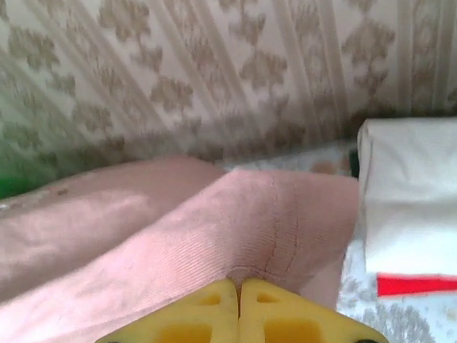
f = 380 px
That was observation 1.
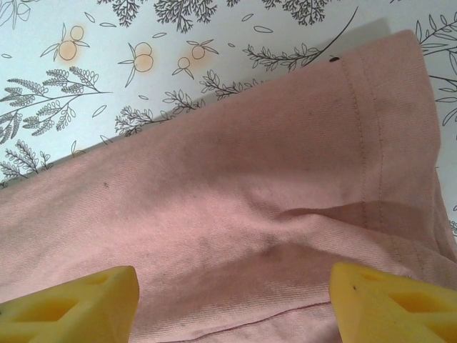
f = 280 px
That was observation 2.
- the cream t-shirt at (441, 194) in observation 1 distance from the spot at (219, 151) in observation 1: 0.352m
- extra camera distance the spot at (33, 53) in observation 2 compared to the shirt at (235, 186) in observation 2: 0.024m
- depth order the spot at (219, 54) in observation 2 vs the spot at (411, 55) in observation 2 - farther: The spot at (219, 54) in observation 2
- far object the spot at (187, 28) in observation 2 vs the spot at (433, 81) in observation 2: The spot at (187, 28) in observation 2
